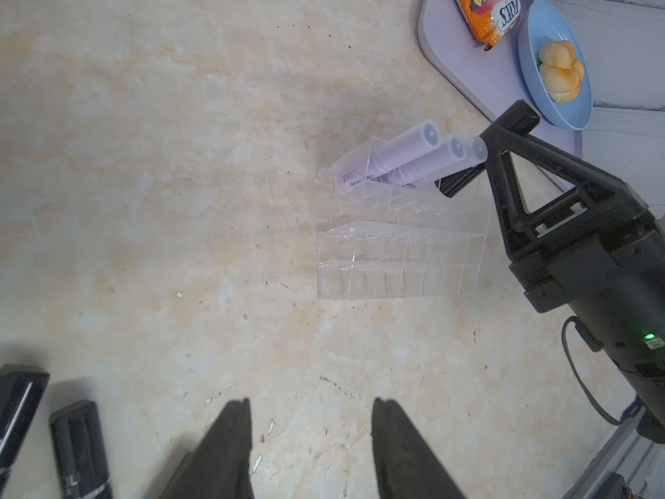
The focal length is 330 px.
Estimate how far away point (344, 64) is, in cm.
30.8
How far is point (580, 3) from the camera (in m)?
0.598
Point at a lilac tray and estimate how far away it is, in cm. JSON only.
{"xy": [485, 75], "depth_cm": 42.8}
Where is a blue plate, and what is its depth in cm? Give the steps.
Location: (544, 28)
Endpoints: (528, 8), (580, 130)
Size in pixels = sqrt((580 - 528)^2 + (130 - 8)^2) = 133 px
True size: about 19.3 cm
Distance = focal length * true size / size in pixels = 330 * 19.3 / 133 = 47.9 cm
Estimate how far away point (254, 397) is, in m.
0.215
